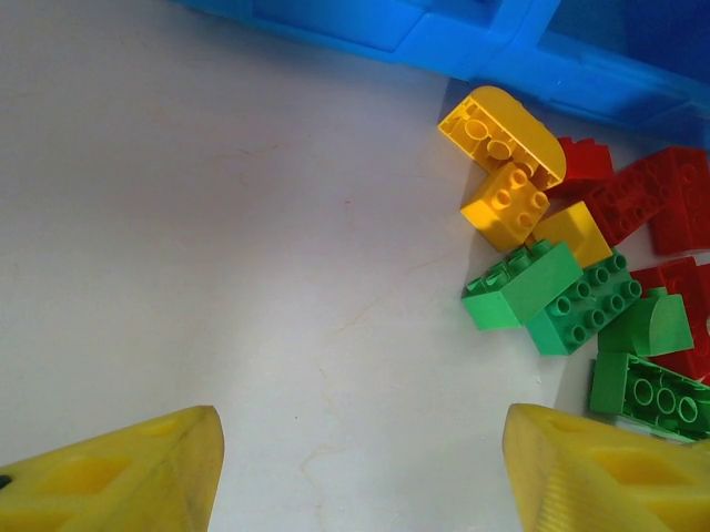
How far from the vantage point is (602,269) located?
0.22 metres

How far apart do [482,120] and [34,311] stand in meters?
0.21

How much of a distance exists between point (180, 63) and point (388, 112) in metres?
0.10

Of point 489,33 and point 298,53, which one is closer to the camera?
point 489,33

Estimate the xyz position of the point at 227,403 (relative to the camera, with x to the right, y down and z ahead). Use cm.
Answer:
(-5.1, 5.6, 17.5)

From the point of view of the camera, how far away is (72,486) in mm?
69

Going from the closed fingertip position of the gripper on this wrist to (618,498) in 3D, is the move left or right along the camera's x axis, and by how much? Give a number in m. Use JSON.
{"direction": "right", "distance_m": 0.033}

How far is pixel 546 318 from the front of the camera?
0.21 m

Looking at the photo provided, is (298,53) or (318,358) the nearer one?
(318,358)

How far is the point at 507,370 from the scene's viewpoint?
0.22m

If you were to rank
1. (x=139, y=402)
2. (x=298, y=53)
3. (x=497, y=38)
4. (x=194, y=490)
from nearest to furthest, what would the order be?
(x=194, y=490), (x=139, y=402), (x=497, y=38), (x=298, y=53)

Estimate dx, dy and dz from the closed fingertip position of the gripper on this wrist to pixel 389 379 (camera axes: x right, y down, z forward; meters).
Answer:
(0.014, 0.017, 0.105)

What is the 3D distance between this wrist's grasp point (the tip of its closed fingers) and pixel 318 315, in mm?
103

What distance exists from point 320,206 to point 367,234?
0.03m

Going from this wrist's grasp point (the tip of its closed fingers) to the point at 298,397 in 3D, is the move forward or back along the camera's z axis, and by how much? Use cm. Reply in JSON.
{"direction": "forward", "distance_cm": 9.1}

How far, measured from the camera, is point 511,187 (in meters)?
0.22

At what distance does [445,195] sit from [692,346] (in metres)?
0.15

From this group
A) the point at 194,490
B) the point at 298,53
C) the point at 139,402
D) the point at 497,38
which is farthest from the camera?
the point at 298,53

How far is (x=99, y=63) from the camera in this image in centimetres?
18.4

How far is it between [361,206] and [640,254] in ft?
0.60

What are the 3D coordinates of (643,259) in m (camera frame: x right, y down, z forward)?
(0.178, -0.003, 0.267)

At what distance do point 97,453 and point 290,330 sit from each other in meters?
0.12

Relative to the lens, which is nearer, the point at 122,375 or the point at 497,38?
the point at 122,375

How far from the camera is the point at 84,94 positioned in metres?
0.18

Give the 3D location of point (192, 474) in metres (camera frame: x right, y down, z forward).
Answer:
(-0.030, 0.038, 0.079)

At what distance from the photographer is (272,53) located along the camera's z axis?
211mm

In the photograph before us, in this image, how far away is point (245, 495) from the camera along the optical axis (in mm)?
170
